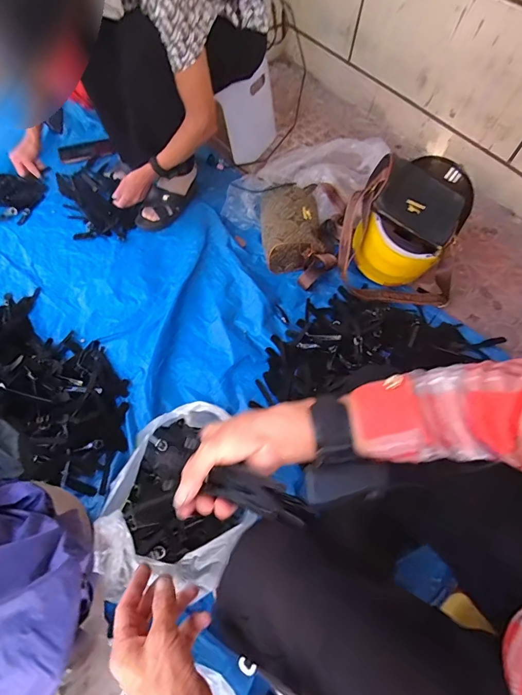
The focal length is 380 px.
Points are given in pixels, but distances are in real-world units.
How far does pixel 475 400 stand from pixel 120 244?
3.208 ft

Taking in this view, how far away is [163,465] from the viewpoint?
658 millimetres

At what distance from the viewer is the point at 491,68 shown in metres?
1.069

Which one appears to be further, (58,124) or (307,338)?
(58,124)

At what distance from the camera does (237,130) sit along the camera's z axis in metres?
1.138

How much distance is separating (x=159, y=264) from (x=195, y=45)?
476 millimetres

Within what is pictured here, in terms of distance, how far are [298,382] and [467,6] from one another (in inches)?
42.70

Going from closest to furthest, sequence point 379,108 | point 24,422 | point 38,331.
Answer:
point 24,422 < point 38,331 < point 379,108

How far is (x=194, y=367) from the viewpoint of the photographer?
860 mm

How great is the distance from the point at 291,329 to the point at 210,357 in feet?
0.679

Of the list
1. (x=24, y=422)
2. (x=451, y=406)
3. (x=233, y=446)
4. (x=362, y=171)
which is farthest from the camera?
(x=362, y=171)

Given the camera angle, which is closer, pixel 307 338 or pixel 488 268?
pixel 307 338

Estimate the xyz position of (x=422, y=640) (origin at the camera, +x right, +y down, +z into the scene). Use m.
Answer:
(0.137, 0.248, 0.320)

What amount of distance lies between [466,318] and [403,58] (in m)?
0.881

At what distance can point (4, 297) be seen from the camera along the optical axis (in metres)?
0.941

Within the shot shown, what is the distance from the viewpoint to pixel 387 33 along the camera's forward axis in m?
1.185

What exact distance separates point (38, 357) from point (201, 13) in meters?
0.755

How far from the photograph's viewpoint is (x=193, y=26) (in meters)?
0.700

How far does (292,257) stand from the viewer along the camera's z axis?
3.140ft

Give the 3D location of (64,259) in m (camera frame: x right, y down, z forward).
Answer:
(-0.525, -0.234, 1.010)

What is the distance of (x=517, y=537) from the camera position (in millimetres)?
397

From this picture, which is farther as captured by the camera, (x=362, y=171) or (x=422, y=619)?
(x=362, y=171)

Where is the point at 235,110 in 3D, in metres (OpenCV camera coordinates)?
(-0.073, -0.682, 1.088)
